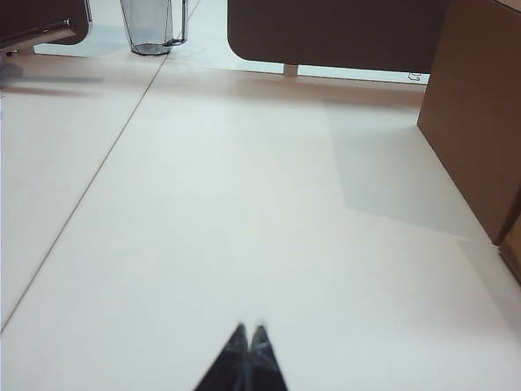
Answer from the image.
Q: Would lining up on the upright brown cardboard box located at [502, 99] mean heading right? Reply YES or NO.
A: YES
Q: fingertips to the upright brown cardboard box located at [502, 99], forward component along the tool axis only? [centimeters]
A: about 27.1 cm
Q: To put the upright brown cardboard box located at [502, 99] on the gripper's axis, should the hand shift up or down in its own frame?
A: down
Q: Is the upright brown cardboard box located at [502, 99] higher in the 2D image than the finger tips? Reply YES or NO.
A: YES
